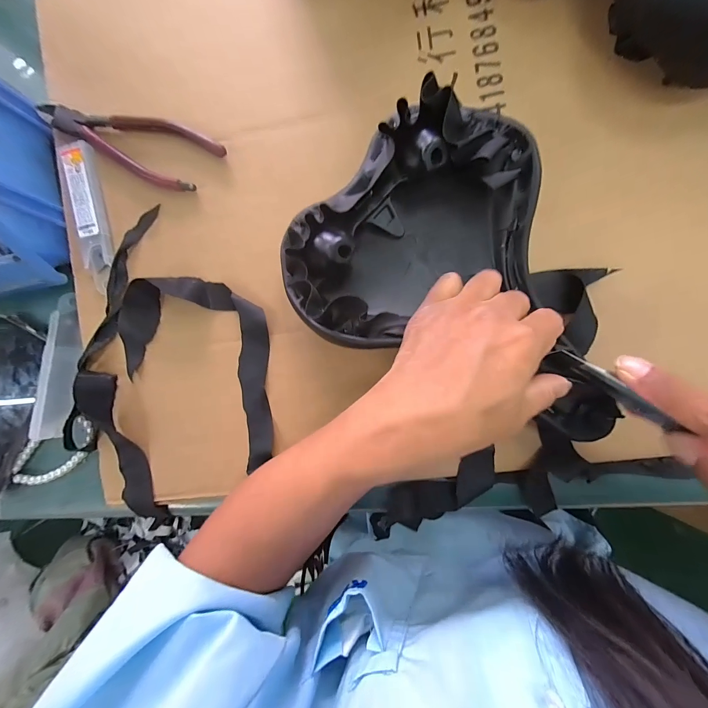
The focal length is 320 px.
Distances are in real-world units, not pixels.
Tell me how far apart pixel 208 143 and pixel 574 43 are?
0.954ft

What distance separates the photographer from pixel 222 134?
0.880 ft

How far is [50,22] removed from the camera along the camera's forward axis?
0.288 meters

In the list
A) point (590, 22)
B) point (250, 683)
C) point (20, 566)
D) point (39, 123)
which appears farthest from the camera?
point (20, 566)

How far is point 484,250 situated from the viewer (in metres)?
0.211

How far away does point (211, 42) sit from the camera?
27.8 centimetres

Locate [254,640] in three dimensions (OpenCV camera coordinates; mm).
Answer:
(-49, 142, 160)

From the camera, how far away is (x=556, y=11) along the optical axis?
24.2cm

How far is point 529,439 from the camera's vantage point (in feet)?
0.822

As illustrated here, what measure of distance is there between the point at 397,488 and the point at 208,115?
348mm

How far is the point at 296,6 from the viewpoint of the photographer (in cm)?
26.3

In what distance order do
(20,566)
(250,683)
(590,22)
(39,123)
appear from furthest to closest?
(20,566), (39,123), (590,22), (250,683)

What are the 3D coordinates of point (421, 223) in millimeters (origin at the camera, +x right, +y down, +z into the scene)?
(46, -90, 222)

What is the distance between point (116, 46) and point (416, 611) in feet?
1.671

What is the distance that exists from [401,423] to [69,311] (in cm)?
31.1

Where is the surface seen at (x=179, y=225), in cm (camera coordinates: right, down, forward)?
(-14.8, -10.9, 27.4)

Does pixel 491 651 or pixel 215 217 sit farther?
pixel 215 217

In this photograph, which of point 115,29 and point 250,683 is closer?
point 250,683

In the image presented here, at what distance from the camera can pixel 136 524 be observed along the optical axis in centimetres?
107.1

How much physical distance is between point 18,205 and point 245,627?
0.341m

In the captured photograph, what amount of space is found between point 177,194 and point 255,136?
0.263 feet

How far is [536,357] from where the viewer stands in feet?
0.521

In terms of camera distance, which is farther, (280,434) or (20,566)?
(20,566)
